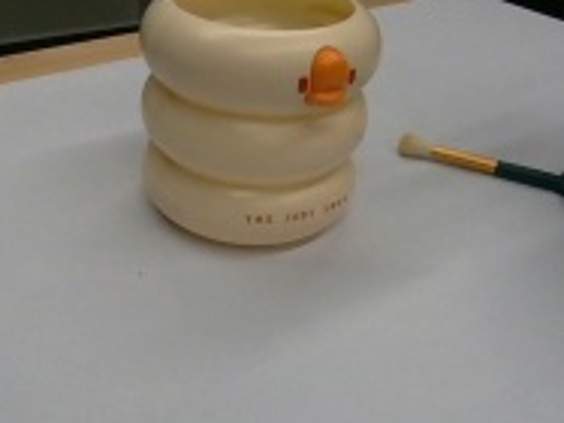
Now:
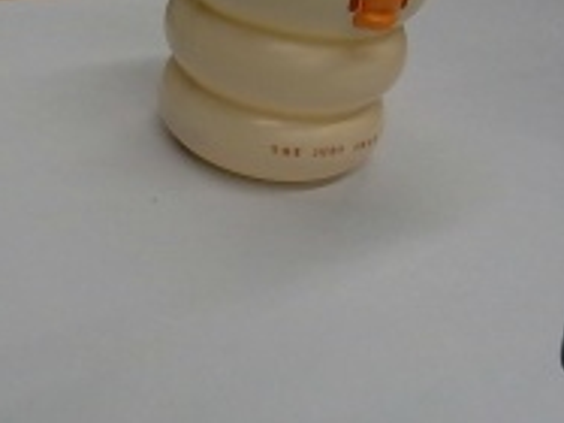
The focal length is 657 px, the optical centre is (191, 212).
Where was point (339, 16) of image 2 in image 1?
[291, 97]
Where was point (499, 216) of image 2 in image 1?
[471, 261]
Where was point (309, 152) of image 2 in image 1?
[281, 218]
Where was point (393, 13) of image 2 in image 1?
[342, 89]
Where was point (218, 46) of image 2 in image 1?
[188, 130]
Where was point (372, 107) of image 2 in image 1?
[340, 168]
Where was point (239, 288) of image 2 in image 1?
[219, 354]
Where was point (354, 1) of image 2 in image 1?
[302, 84]
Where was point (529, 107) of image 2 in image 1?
[506, 145]
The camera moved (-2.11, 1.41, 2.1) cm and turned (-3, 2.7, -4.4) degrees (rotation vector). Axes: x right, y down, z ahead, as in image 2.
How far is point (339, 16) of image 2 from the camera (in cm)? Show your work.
In image 1: (291, 97)
Lens distortion: small
Corrected for the turn = (291, 97) rotated by (3, -2.7, 4.4) degrees = (270, 69)
Parallax in x = 270 − 339 = -69 px
Pixels from centre = 270 − 191 = 79 px
Depth = (focal length × move right − pixels from centre × move ahead) ÷ parallax = (657 × (-2.11) − 79 × 2.1) ÷ (-69) = (-1386.27 − 165.9) ÷ (-69) = -1552.17 ÷ (-69) = 22.5 cm
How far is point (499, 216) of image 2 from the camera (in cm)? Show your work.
In image 1: (471, 261)
Lens distortion: small
Corrected for the turn = (471, 261) rotated by (3, -2.7, 4.4) degrees = (431, 246)
Parallax in x = 431 − 499 = -68 px
Pixels from centre = 431 − 191 = 240 px
Depth = (focal length × move right − pixels from centre × move ahead) ÷ parallax = (657 × (-2.11) − 240 × 2.1) ÷ (-68) = (-1386.27 − 504) ÷ (-68) = -1890.27 ÷ (-68) = 27.8 cm
